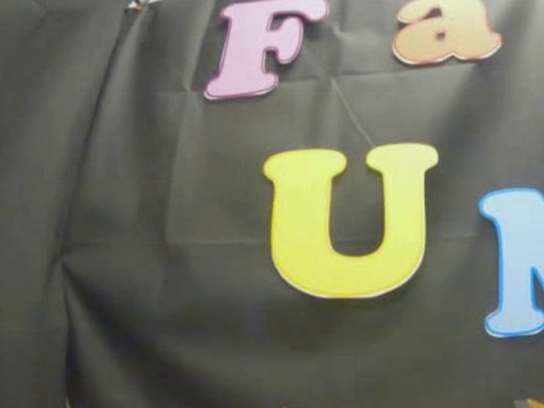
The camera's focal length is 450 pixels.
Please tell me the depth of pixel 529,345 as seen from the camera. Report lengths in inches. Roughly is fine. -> 27 inches
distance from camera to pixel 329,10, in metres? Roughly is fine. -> 1.08 metres
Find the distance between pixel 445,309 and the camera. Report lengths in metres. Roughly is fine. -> 0.75 metres
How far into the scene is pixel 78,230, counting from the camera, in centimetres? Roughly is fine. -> 102 centimetres
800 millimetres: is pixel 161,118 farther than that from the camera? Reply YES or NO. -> YES
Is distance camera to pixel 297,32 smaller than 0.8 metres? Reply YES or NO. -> NO
